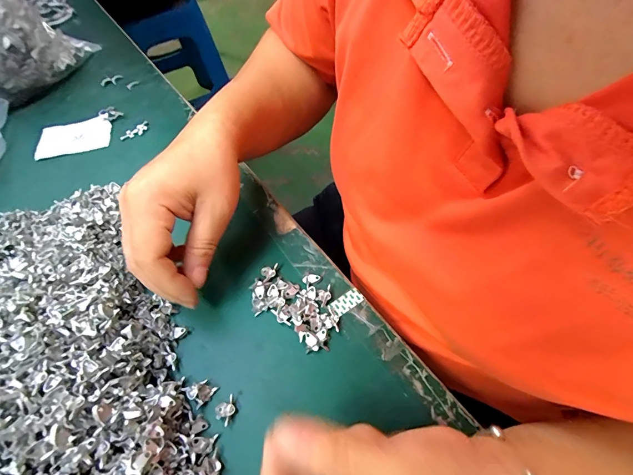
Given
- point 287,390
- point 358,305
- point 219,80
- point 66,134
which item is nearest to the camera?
point 287,390

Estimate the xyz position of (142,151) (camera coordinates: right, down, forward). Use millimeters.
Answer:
(-198, -98, 382)

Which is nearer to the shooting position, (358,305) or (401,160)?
(401,160)

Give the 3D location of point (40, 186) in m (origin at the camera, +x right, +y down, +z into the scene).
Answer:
(-0.297, -0.055, 0.361)

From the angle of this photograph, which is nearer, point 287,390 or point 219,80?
point 287,390

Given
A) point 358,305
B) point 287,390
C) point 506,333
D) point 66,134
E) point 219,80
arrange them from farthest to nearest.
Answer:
point 219,80
point 66,134
point 358,305
point 287,390
point 506,333

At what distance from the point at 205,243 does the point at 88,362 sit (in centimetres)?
9.9

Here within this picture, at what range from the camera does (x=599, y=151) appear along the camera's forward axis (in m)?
0.112

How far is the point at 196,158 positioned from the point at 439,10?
0.516 feet

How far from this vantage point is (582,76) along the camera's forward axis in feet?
0.401

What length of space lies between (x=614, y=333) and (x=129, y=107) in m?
0.474

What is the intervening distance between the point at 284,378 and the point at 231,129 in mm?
182

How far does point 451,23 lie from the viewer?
0.141 m

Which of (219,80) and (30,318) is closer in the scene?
(30,318)

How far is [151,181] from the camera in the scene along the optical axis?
202 mm

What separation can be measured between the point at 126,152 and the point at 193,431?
11.93 inches

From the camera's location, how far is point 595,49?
0.117 metres

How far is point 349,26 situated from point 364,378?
0.739 ft

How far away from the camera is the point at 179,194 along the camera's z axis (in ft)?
0.679

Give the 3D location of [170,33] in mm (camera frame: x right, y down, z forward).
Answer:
(-439, -617, 1011)

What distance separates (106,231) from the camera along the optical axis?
0.293 metres

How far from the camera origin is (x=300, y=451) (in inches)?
5.62

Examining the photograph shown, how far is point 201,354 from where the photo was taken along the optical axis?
0.244 metres
